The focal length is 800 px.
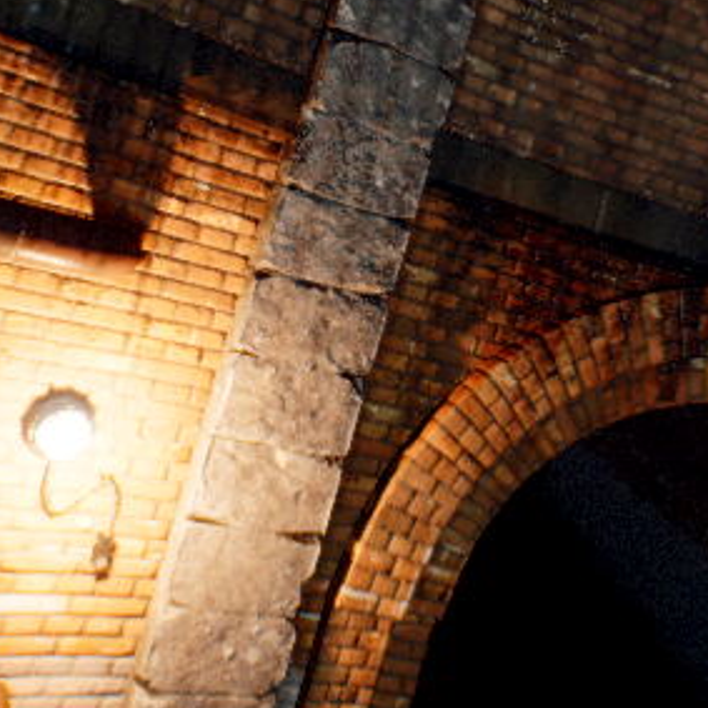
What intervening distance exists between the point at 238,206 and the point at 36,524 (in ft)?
5.33

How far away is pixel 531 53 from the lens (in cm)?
402

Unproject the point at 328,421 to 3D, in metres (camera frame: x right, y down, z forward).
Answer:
(-0.11, 0.29, 3.88)

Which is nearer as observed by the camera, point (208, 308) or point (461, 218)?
point (208, 308)

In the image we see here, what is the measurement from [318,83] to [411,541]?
231 cm

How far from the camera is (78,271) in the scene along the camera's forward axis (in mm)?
3095

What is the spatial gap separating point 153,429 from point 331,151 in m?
1.50

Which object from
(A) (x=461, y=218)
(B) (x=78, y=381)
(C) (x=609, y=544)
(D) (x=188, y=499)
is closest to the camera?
(B) (x=78, y=381)

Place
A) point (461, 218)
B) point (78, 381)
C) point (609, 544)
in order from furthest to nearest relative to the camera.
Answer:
point (609, 544) > point (461, 218) > point (78, 381)

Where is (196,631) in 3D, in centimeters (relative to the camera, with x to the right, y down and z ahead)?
(-70, 122, 386)

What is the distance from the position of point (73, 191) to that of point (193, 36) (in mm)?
828

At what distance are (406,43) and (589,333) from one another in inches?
70.5

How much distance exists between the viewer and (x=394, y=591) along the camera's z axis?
424 cm

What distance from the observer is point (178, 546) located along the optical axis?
375 centimetres

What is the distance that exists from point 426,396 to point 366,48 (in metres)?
1.79

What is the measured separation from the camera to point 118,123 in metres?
3.32

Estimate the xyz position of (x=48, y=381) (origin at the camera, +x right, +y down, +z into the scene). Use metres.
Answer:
(-1.29, 0.09, 3.47)

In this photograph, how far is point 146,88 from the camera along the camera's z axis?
3338 mm

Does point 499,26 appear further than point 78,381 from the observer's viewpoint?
Yes

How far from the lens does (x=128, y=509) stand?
379 centimetres

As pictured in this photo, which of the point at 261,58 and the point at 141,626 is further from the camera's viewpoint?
the point at 141,626

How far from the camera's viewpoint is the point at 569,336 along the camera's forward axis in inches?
166

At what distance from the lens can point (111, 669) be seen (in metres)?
3.94
